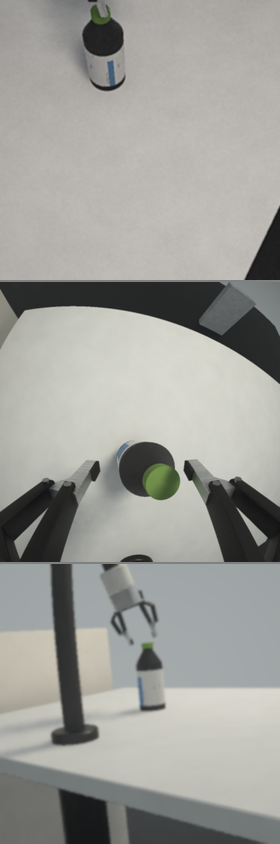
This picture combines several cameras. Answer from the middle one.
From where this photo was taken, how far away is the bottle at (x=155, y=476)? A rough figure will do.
106 mm
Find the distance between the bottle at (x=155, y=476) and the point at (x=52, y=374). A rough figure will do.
291 mm
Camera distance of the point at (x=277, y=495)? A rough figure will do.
361 mm
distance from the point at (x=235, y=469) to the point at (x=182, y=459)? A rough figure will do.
182 mm
